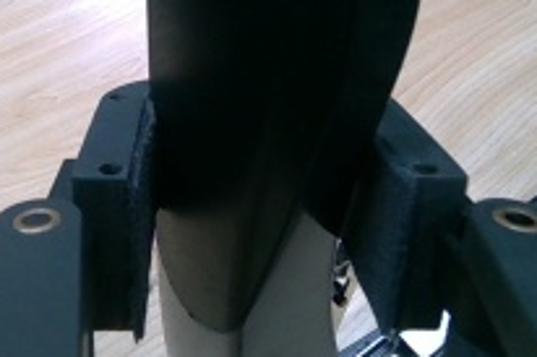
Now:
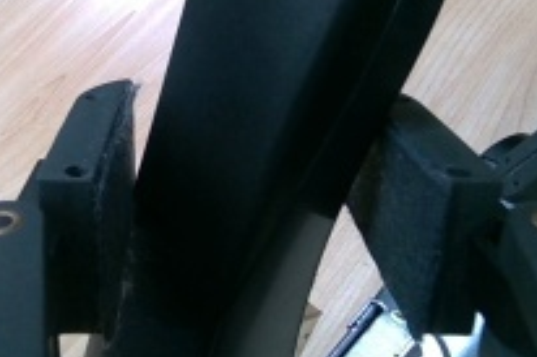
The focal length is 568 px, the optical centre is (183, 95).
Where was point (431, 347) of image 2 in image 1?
hidden
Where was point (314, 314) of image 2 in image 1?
hidden
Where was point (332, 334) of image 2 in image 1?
hidden
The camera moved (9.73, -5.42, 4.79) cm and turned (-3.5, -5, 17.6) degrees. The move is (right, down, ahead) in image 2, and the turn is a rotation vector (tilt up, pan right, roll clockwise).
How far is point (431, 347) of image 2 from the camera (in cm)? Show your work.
Match in image 1: hidden, so can't triangulate
Depth: about 19.0 cm
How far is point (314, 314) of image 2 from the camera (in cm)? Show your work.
Match in image 1: hidden, so can't triangulate
Depth: about 23.0 cm
